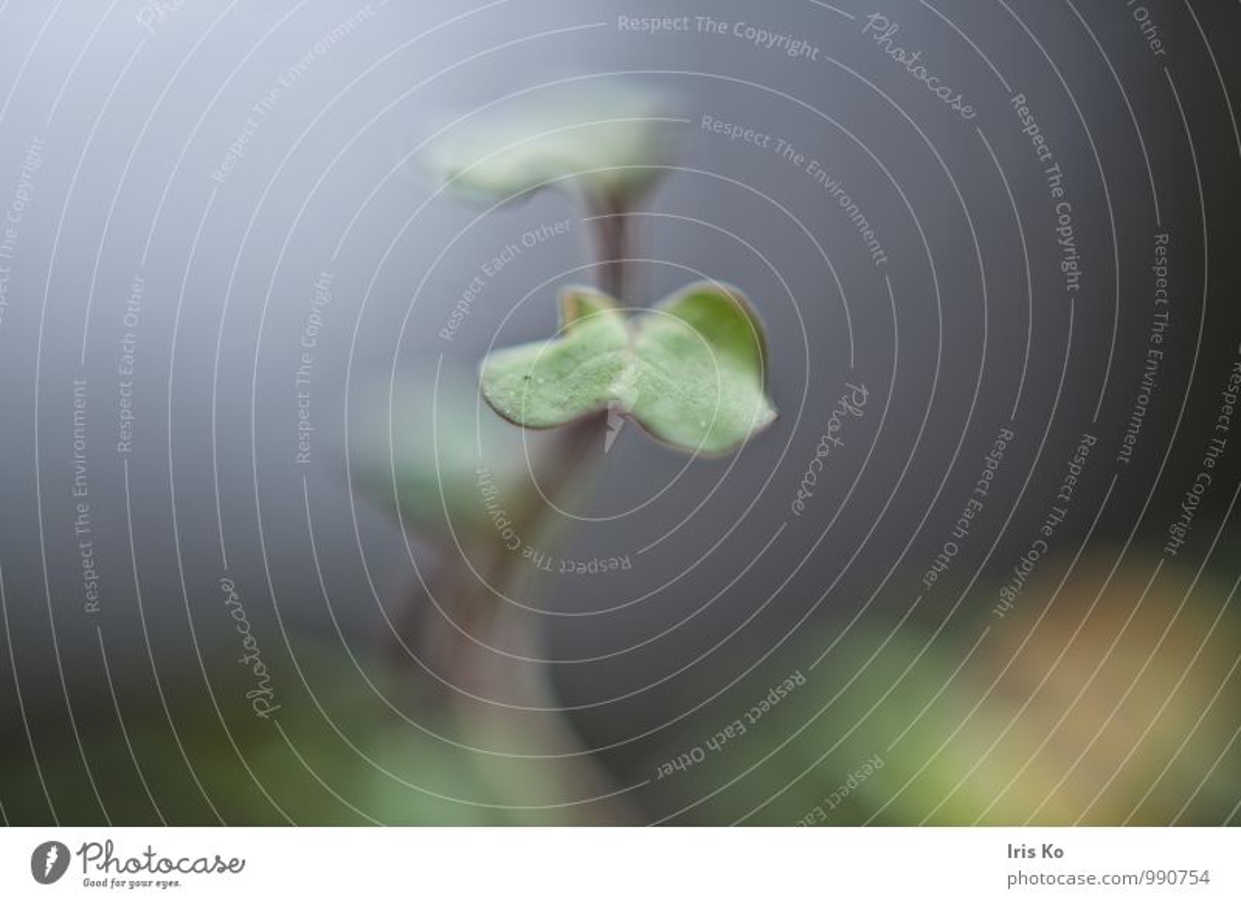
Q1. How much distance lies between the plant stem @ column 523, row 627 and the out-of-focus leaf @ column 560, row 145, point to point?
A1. Measured point to point, the plant stem @ column 523, row 627 and the out-of-focus leaf @ column 560, row 145 are 2.4 cm apart.

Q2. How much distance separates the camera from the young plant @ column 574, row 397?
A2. From the lens, the young plant @ column 574, row 397 is about 7.3 cm away.

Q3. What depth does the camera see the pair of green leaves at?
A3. The pair of green leaves is at a depth of 7.3 cm.

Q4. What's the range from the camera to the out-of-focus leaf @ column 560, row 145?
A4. Along the camera's viewing axis, the out-of-focus leaf @ column 560, row 145 is 7.4 cm out.

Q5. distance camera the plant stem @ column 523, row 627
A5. The range from the camera to the plant stem @ column 523, row 627 is 7.5 cm.

